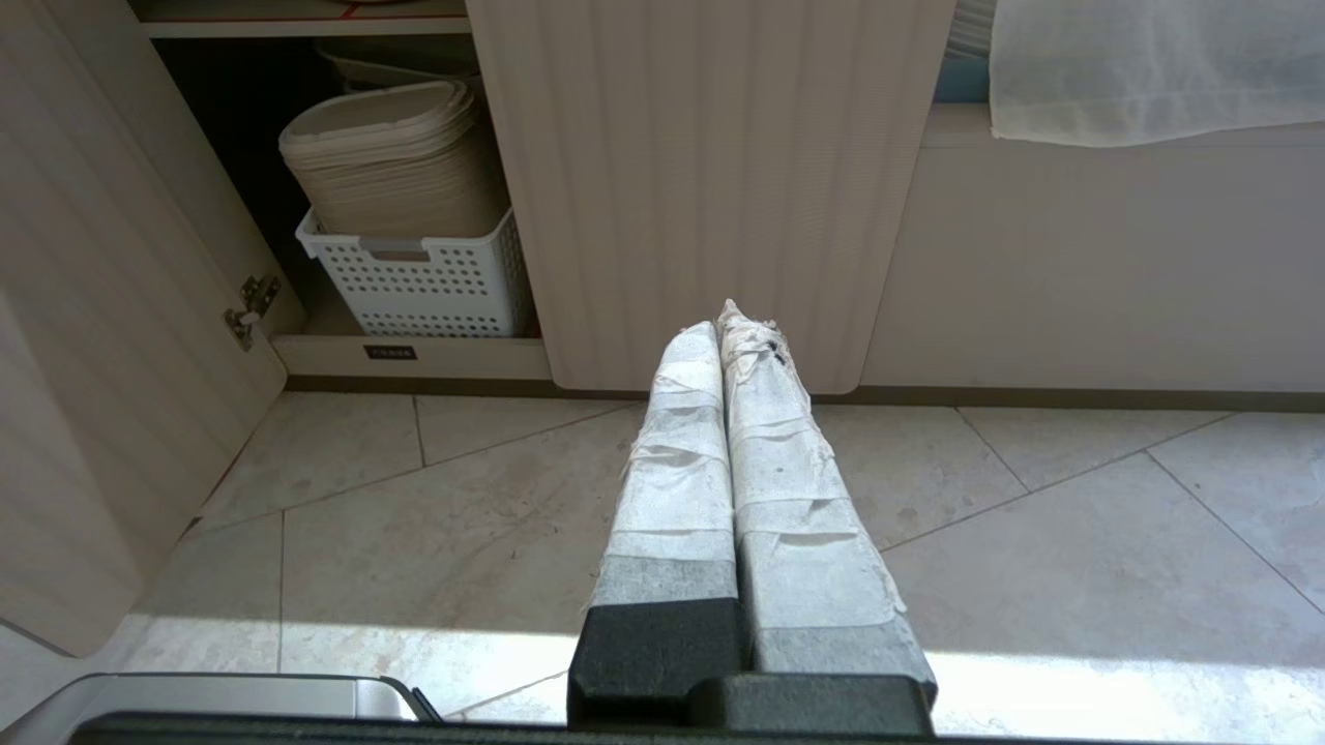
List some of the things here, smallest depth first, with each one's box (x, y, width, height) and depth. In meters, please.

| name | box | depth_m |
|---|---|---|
| white sheer curtain | [991, 0, 334, 147] | 0.621 |
| beige cabinet | [0, 0, 952, 655] | 0.664 |
| white plastic basket | [296, 210, 236, 127] | 0.857 |

